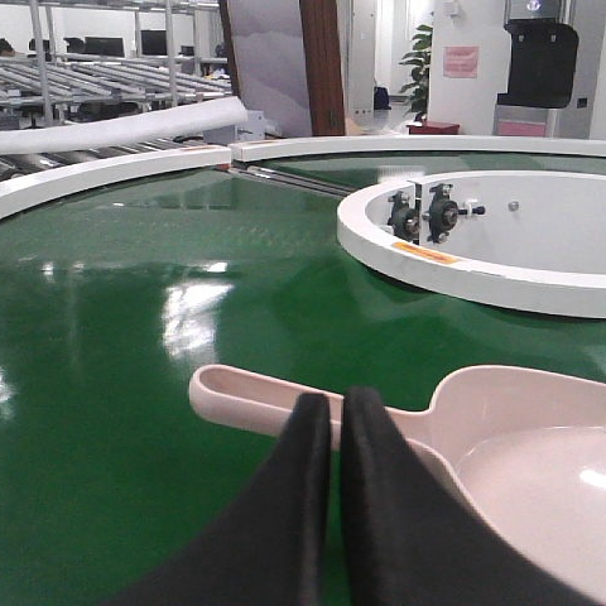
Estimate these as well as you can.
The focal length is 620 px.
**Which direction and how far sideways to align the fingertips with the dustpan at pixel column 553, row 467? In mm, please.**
Right by 138 mm.

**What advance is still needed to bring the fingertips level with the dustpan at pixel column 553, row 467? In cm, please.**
21.1 cm.

